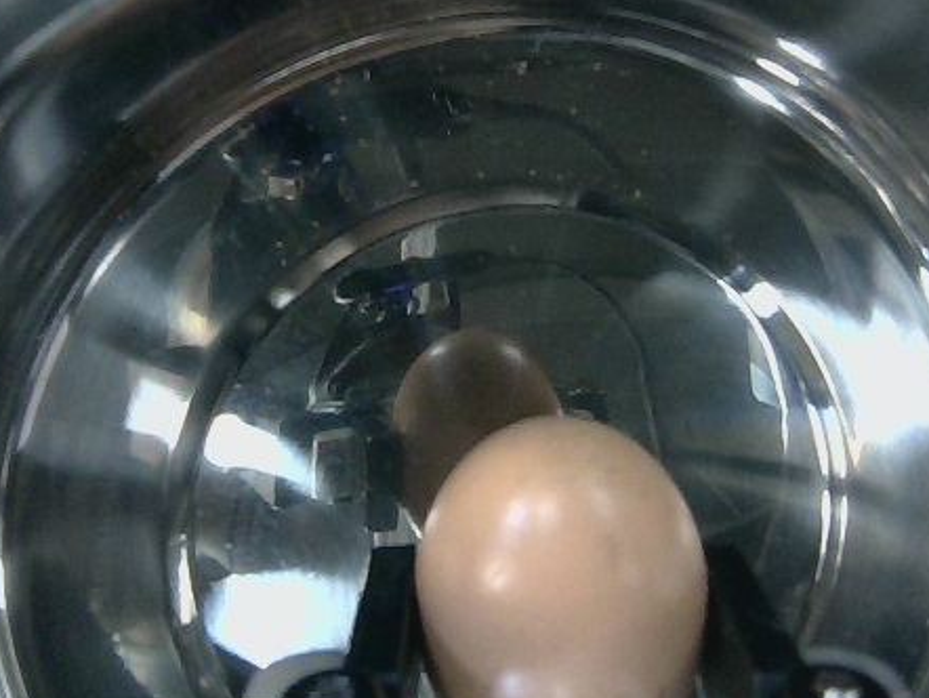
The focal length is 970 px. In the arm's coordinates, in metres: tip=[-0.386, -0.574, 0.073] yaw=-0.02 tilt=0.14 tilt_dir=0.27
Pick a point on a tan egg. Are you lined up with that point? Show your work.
Tan egg: at (562, 579)
Going straight down, the gripper lands at: (553, 604)
Error right in the image ≈ -0.006 m
Error up in the image ≈ 0.019 m
Image right, in the arm's axes = (cos(yaw), sin(yaw)) = (cos(-0.02), sin(-0.02)) = (1.000, -0.020)
Image up, in the arm's axes = (-sin(yaw), cos(yaw)) = (0.020, 1.000)
Move = error right × image right + error up × image up = -0.006 × (1.000, -0.020) + 0.019 × (0.020, 1.000) = (-0.006, 0.019) m
Goal = tip + move = (-0.386, -0.574) + (-0.006, 0.019) = (-0.392, -0.555) m
Length of the move = √((-0.006)² + 0.019²) = 0.01992 m
Lined up (within 0.02 m)? 0.01992 < 0.02, so yes
